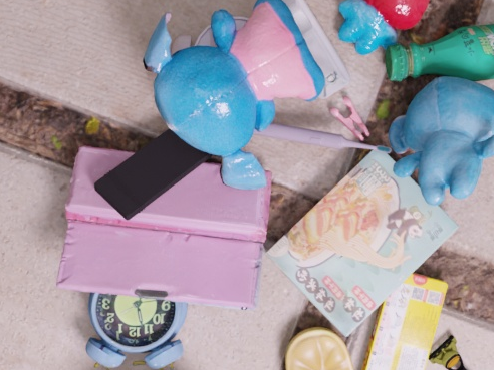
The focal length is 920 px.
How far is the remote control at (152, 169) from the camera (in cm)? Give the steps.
Edges: (108, 203), (187, 143)
Actual size across the view ≈ 11.4 cm
Size in pixels = √((187 − 108)² + (203 − 143)²) = 99 px
Distance from the camera = focal length × actual size ÷ size in pixels = 920 × 11.4 ÷ 99 = 105.9 cm
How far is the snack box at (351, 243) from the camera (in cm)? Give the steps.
Edges: (304, 297), (418, 185)
Actual size across the view ≈ 19.6 cm
Size in pixels = √((418 − 304)² + (297 − 185)²) = 160 px
Distance from the camera = focal length × actual size ÷ size in pixels = 920 × 19.6 ÷ 160 = 112.7 cm
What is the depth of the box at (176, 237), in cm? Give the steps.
Edges: (64, 212), (266, 237)
Actual size across the view ≈ 23.7 cm
Size in pixels = √((266 − 64)² + (237 − 212)²) = 204 px
Distance from the camera = focal length × actual size ÷ size in pixels = 920 × 23.7 ÷ 204 = 106.9 cm
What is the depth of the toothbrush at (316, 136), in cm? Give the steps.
Edges: (263, 129), (390, 150)
Actual size across the view ≈ 15.5 cm
Size in pixels = √((390 − 263)² + (150 − 129)²) = 129 px
Distance from the camera = focal length × actual size ÷ size in pixels = 920 × 15.5 ÷ 129 = 110.5 cm
